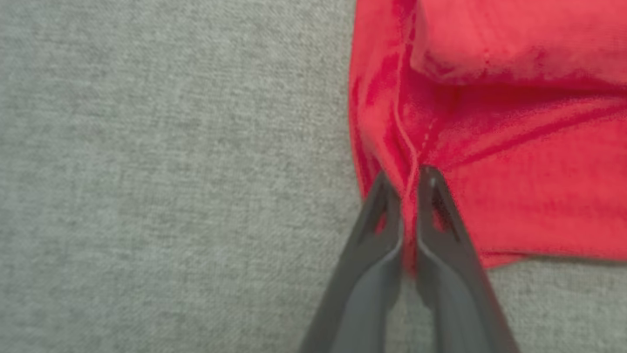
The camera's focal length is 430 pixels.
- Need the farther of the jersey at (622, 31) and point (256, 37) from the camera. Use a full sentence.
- Given the jersey at (622, 31) and point (256, 37), the farther one from the lens is point (256, 37).
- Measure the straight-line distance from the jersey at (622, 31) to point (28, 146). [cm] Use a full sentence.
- The segment joining the jersey at (622, 31) and point (28, 146) has a length of 14.1 centimeters.
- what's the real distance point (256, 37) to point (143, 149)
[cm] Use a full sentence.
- The actual distance between point (256, 37) and point (143, 149) is close to 3.9 centimeters.
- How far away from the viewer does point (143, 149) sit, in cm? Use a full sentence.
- The camera sees point (143, 149) at a depth of 11.0 centimeters.
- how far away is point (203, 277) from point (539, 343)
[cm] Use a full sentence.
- Going straight from point (539, 343) to point (203, 277) covers 7.5 centimeters.
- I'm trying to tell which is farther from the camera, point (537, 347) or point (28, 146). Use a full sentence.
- Looking at point (537, 347) and point (28, 146), the one further back is point (28, 146).
